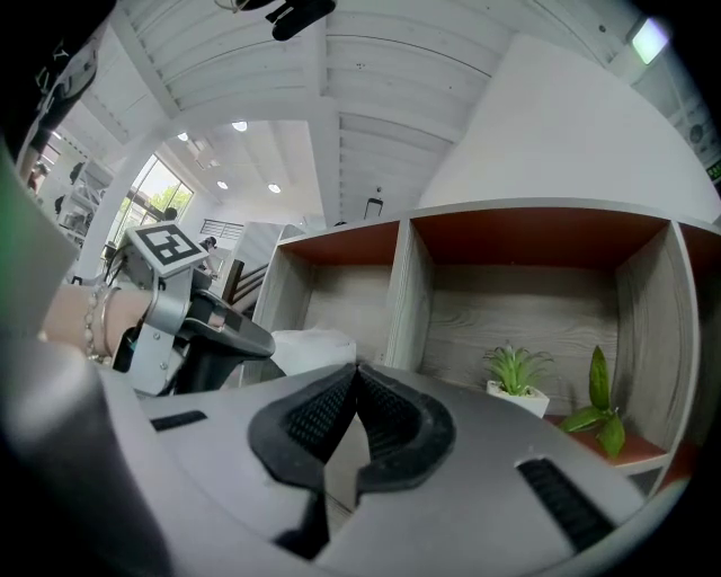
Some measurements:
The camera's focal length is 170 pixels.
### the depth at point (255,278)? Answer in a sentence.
The estimated depth of point (255,278) from the camera is 304.5 cm.

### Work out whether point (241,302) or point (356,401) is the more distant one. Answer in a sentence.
Of point (241,302) and point (356,401), the camera is farther from point (241,302).

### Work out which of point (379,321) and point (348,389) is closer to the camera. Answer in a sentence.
Of point (348,389) and point (379,321), the one nearer the lens is point (348,389).

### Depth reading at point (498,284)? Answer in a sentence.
From the look of it, point (498,284) is 21.0 cm from the camera.

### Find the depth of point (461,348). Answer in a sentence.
Point (461,348) has a depth from the camera of 21.7 cm.

